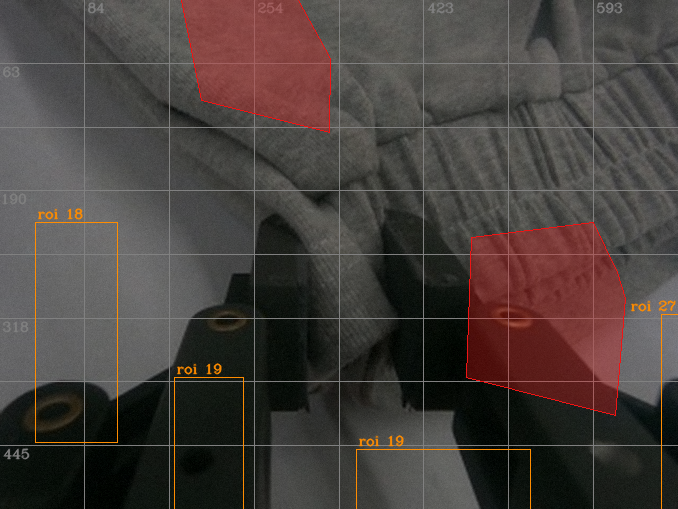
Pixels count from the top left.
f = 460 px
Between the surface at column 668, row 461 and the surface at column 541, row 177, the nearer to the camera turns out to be the surface at column 668, row 461.
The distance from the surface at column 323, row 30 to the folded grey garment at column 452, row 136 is 58 mm.
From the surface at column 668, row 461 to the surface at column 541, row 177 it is 82 mm.
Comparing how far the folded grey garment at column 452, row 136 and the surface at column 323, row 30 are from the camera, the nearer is the folded grey garment at column 452, row 136.
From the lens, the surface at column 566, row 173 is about 118 mm away.
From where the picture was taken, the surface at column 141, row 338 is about 105 mm away.
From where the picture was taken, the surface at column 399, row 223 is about 84 mm away.
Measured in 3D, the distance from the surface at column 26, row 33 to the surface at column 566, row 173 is 169 mm.
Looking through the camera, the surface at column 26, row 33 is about 143 mm away.
